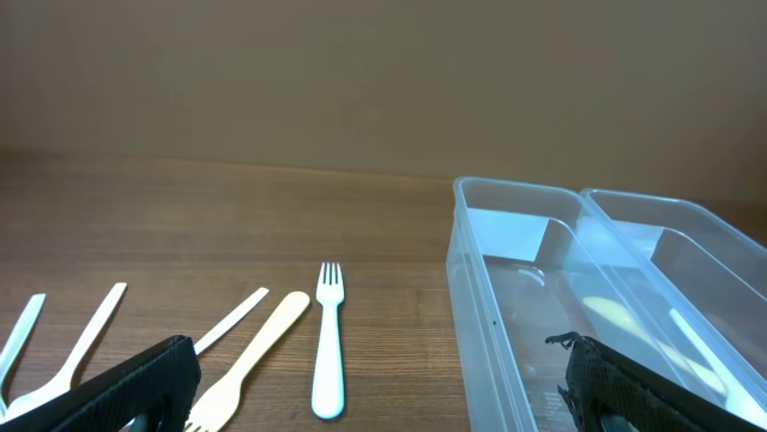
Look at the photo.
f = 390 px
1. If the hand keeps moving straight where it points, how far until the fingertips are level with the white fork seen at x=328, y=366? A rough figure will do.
0.14 metres from the fingertips.
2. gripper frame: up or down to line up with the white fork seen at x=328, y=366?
Go down.
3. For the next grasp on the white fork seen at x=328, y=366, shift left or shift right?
left
